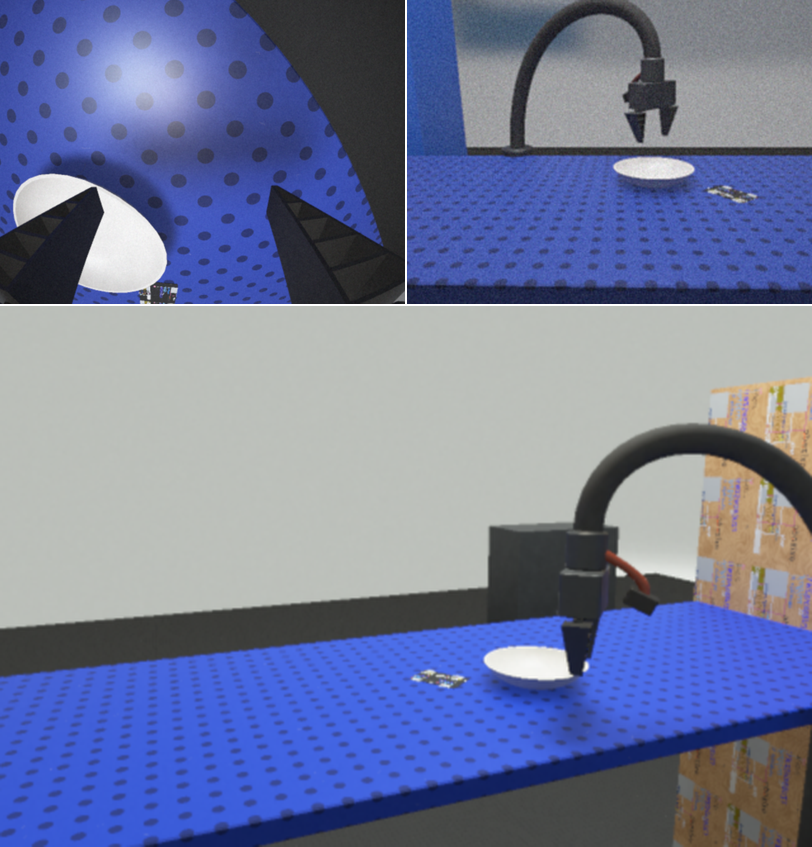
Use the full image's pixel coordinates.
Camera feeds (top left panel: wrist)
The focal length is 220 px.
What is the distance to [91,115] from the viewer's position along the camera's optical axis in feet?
0.504

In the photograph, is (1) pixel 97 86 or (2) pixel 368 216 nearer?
(1) pixel 97 86

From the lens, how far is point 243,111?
161mm

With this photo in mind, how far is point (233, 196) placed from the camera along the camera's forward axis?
19.3 centimetres

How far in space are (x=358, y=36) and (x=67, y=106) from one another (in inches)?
56.28

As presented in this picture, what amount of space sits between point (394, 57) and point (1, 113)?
1.809 m

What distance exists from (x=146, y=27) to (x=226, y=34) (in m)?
0.057

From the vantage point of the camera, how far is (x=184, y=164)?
6.95 inches

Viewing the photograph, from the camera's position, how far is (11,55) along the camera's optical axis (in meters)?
0.123

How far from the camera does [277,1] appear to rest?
835 mm

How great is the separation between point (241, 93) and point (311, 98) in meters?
0.062

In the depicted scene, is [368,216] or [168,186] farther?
[368,216]

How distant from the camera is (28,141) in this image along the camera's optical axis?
0.514ft

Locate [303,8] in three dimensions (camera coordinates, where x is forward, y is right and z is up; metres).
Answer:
(0.848, 0.519, 0.735)

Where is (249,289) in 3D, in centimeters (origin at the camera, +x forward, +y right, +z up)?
(26.8, 6.9, -20.3)

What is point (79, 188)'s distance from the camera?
17.0cm

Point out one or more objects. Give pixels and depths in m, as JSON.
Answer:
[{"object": "card", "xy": [159, 295], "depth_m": 0.260}, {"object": "bowl", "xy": [115, 239], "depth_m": 0.203}]

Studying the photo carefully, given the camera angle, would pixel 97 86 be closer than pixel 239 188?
Yes
